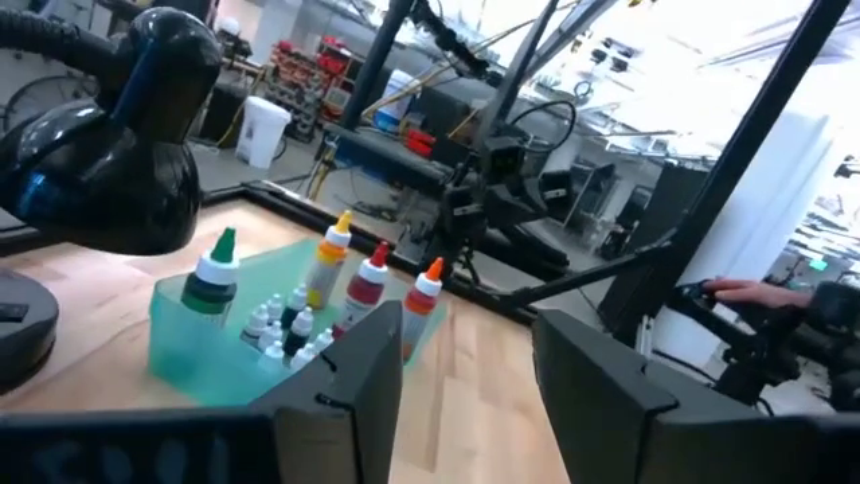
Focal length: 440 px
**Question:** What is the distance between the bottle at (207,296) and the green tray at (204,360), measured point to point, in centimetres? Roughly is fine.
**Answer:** 5 cm

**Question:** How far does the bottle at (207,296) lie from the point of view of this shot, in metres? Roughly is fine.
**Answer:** 0.33 m

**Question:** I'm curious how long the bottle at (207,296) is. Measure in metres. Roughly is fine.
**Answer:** 0.07 m

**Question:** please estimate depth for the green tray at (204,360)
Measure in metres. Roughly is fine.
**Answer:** 0.32 m

